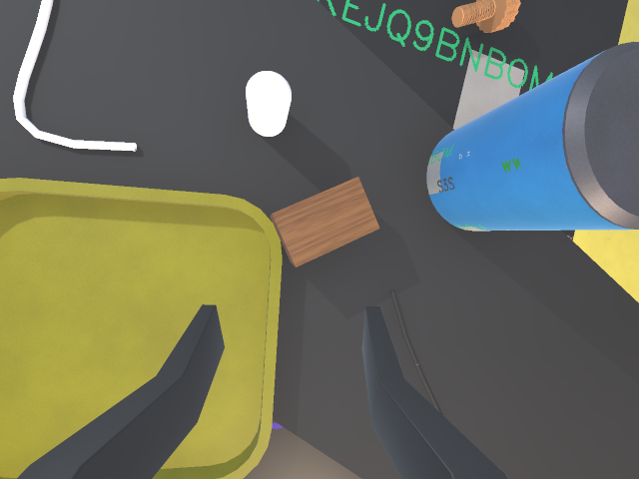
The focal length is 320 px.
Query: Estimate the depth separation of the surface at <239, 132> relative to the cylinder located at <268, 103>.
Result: 3.5 cm.
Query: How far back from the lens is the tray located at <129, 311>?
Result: 18.8 cm.
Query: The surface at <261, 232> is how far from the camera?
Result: 20.1 cm.
